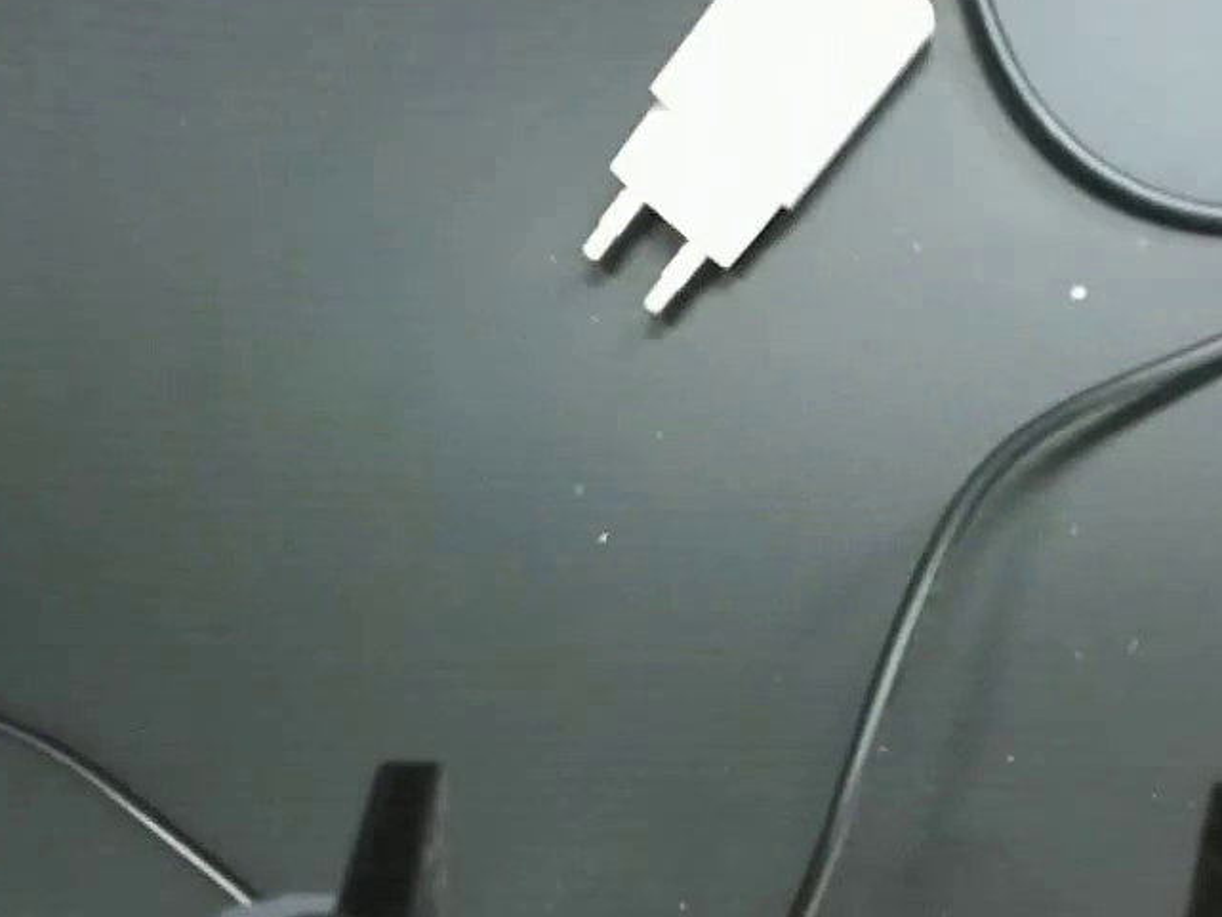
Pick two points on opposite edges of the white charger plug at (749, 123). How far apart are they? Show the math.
Physical span ≈ 4.3 cm
Opposite edges: (669, 59), (816, 177)
Apparent span = √((816 − 669)² + (177 − 59)²) = 189 px
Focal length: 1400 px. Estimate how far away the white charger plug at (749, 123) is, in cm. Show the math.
Depth = focal length × physical span ÷ apparent span = 1400 × 4.3 ÷ 189 = 31.9 cm
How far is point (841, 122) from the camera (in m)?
0.310
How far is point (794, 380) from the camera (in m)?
0.328
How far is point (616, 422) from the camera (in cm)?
34.1
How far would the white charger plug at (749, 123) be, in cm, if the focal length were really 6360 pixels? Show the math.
Depth = focal length × physical span ÷ apparent span = 6360 × 4.3 ÷ 189 = 144.7 cm
